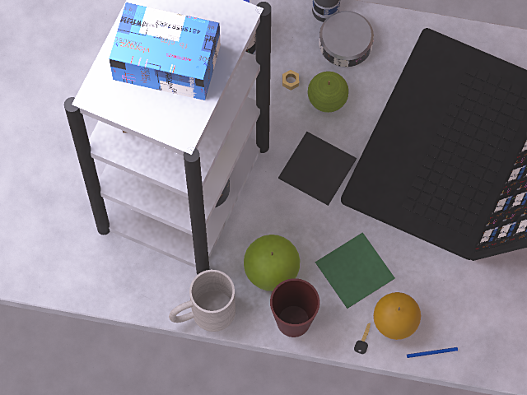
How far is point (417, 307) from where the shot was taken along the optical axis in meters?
2.570

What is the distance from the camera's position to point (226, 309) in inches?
99.45

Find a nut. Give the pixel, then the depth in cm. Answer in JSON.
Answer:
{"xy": [291, 75], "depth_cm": 274.5}

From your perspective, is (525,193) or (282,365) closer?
(525,193)

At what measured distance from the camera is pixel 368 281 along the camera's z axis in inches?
103.77

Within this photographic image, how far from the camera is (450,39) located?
2.761 m

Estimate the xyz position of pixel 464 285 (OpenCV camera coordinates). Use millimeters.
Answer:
(302, 133, 2636)

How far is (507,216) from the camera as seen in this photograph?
2593 millimetres

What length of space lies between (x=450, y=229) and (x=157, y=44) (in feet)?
2.244

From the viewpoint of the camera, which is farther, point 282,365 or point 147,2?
point 282,365

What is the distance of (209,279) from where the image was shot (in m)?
2.571

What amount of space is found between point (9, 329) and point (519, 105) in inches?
48.50

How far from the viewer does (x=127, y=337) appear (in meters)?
3.454

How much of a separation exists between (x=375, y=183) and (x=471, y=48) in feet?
0.906

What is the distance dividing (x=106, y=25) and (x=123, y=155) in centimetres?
48.4

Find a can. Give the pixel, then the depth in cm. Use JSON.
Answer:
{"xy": [346, 39], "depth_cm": 273.5}

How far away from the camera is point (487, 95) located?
8.953ft

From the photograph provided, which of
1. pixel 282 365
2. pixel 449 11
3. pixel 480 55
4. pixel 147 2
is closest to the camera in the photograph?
pixel 147 2

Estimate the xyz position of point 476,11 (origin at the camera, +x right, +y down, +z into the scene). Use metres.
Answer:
(0.450, -0.394, 3.699)
